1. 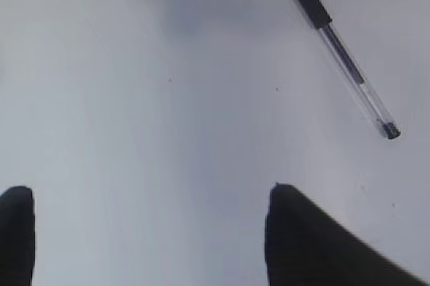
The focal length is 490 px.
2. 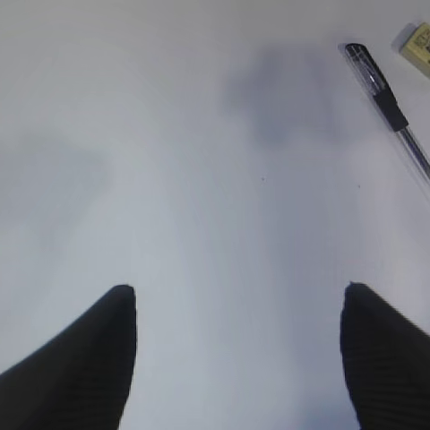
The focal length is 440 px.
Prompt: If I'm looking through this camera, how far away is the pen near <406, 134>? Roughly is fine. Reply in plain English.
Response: Around 31cm.

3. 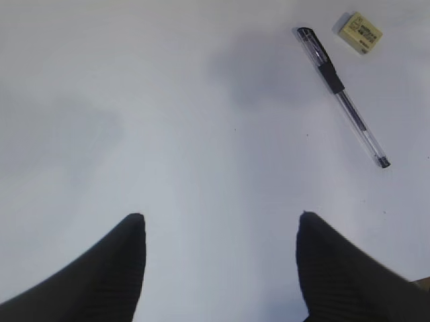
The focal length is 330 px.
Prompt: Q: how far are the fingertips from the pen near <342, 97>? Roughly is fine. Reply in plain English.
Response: I'd put it at 24cm.

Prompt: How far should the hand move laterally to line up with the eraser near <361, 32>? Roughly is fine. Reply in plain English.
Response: It comes to 13cm right.

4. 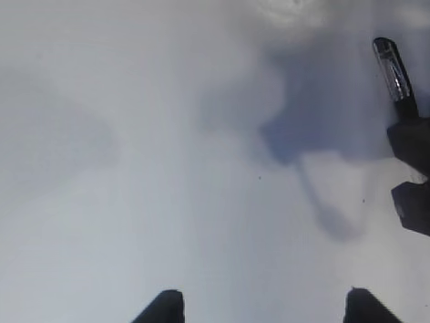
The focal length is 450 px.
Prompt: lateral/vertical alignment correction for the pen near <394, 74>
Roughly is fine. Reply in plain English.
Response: 8cm right and 5cm up, roughly.

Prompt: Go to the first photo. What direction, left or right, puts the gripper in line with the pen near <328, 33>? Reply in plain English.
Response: Going by the photo, right.

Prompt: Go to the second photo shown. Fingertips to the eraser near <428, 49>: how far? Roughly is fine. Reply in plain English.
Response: Close to 26cm.

